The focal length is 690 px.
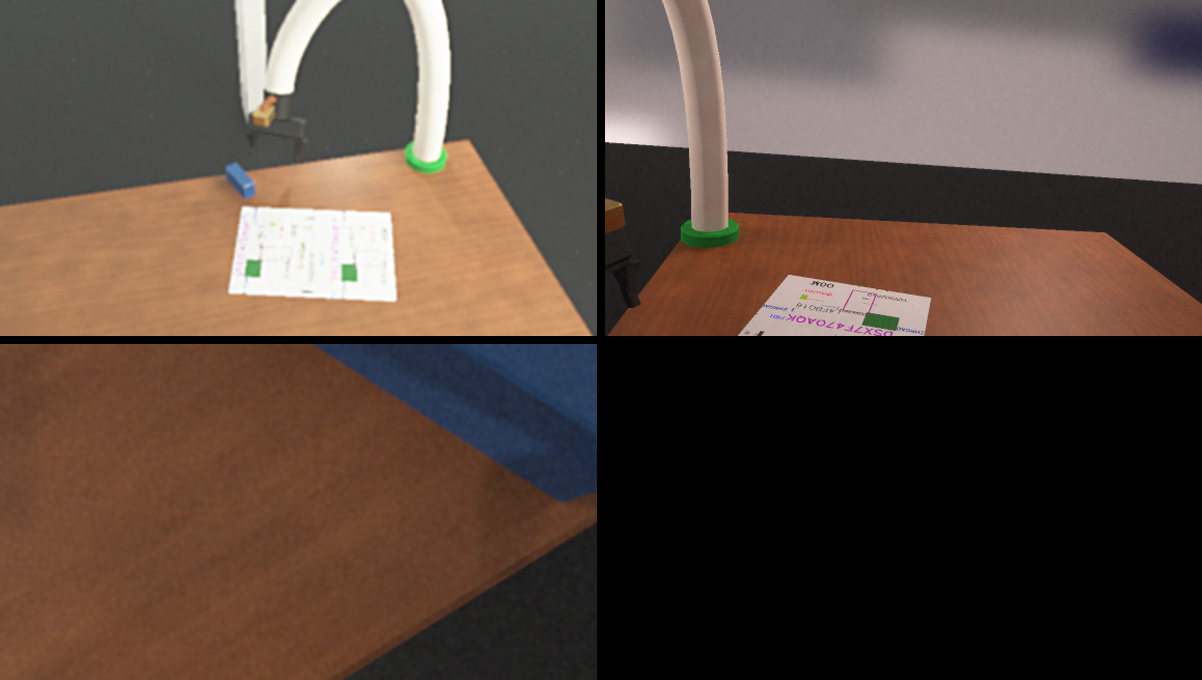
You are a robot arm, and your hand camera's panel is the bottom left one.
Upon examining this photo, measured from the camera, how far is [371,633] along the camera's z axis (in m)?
0.148

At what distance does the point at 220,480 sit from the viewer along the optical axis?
15.1 centimetres

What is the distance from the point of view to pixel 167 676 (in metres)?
0.145

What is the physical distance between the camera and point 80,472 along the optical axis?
150 millimetres

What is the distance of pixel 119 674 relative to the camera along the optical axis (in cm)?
14.5

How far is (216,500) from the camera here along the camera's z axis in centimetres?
15.1

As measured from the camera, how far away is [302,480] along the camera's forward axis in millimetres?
152

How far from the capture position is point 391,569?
0.150 metres

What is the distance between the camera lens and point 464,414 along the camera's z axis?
0.461 feet
